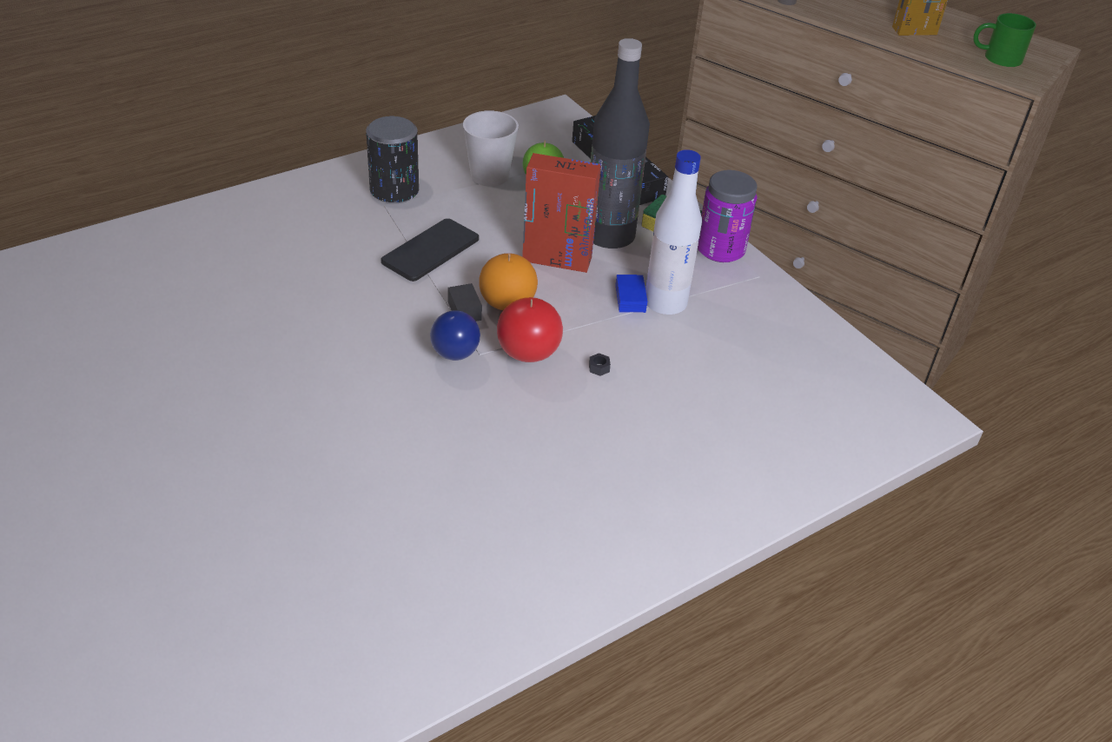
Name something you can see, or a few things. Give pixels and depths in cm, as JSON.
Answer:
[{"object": "box", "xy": [560, 212], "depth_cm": 154.2}, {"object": "ball", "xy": [455, 335], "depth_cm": 141.0}]

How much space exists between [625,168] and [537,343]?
309 mm

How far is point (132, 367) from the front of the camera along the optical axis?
1.411 m

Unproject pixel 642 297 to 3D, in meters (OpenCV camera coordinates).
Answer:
(0.117, -0.100, 1.537)

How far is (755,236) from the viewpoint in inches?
111.67

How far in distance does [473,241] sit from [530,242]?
0.094 metres

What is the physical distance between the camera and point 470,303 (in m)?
1.496

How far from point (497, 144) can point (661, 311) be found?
37.4cm

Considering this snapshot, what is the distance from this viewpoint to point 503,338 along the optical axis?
1.420 meters

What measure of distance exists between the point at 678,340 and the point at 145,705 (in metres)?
0.788

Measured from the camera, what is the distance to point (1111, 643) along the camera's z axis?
2.304 metres

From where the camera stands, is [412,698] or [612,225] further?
[612,225]

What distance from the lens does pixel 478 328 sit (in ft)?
4.706

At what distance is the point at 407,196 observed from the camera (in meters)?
1.694

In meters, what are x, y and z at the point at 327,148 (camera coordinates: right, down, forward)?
(-0.706, -0.687, 3.496)

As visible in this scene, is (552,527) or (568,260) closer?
(552,527)

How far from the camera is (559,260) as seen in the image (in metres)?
1.596

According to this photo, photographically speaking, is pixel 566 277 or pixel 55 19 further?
pixel 55 19
